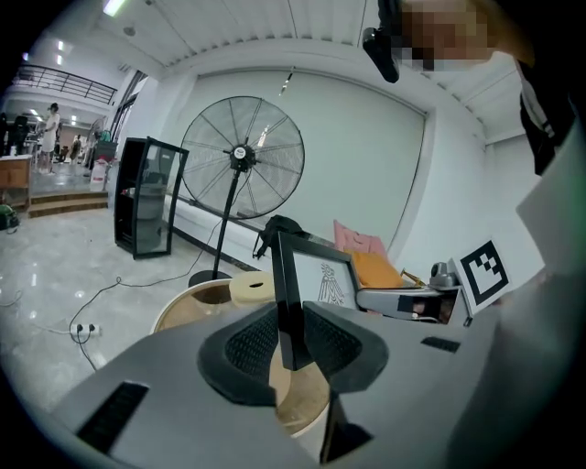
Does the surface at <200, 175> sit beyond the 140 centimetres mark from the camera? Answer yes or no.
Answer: No.
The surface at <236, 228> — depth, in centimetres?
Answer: About 154.5 centimetres.
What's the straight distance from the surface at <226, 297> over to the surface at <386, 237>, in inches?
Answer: About 61.3 inches.
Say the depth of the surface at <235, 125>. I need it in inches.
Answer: About 27.1 inches.
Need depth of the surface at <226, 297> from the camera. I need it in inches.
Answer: About 20.6 inches.
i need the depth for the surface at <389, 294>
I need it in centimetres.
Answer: About 13.5 centimetres.
